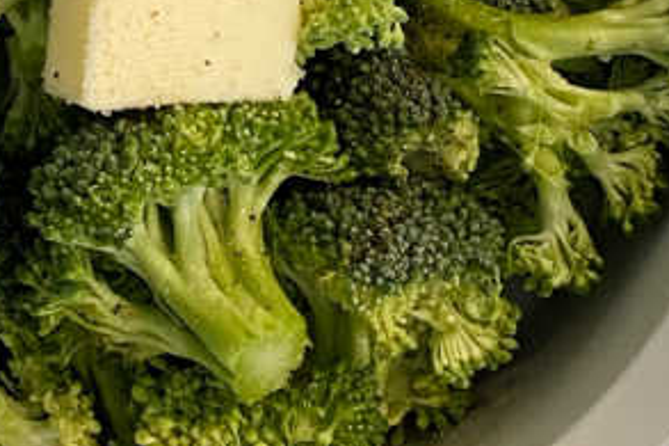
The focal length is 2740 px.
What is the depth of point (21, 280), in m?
0.375
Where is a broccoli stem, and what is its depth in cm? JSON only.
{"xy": [220, 293], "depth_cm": 37.0}
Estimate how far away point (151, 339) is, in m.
0.380
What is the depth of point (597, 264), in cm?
38.9
